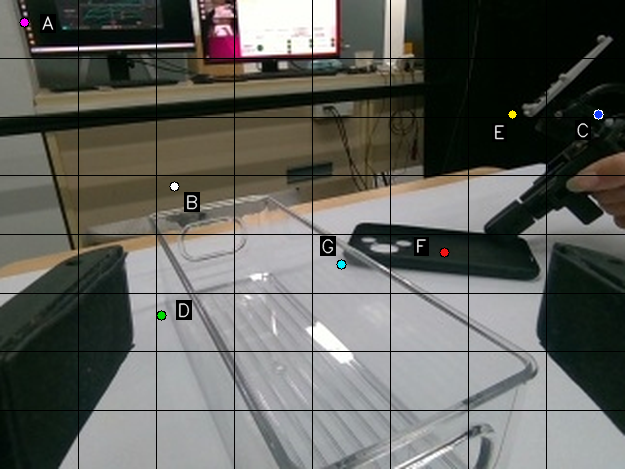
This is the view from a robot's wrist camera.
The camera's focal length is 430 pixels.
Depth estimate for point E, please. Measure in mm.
1478

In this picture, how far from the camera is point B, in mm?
1477

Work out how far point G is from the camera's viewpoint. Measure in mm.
262

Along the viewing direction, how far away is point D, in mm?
318

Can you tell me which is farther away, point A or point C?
point A

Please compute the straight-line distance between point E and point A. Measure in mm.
1724

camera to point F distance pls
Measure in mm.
411

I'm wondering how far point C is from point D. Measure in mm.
392

